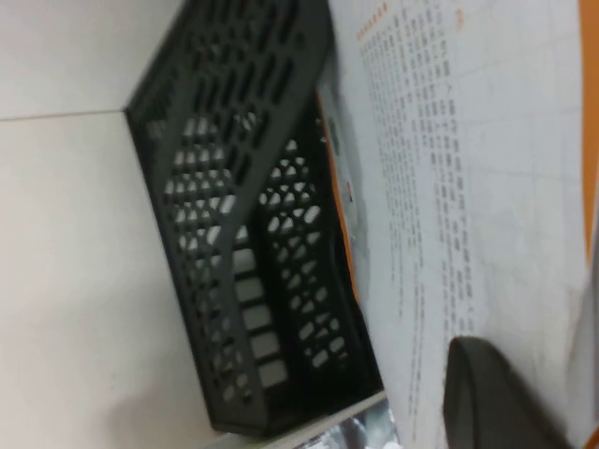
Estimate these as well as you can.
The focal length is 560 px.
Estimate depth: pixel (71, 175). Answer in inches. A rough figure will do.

approximately 18 in

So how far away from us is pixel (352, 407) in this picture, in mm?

approximately 384 mm

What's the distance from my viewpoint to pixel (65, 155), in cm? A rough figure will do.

approximately 46 cm

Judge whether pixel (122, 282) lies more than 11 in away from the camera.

yes

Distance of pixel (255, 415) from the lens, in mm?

approximately 360 mm

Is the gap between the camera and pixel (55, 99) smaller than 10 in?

no

